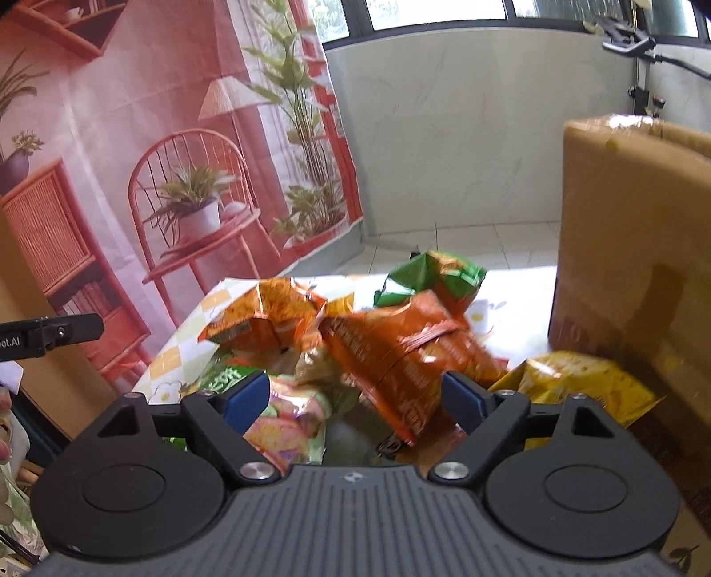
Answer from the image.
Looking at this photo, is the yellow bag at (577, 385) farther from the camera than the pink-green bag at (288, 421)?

No

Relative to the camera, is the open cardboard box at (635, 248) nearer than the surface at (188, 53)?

Yes

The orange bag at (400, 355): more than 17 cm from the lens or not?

Yes

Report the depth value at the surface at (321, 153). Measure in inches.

Roughly 46.3 in.

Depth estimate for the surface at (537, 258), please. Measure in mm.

Close to 1224 mm.

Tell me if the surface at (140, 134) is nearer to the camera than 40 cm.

No

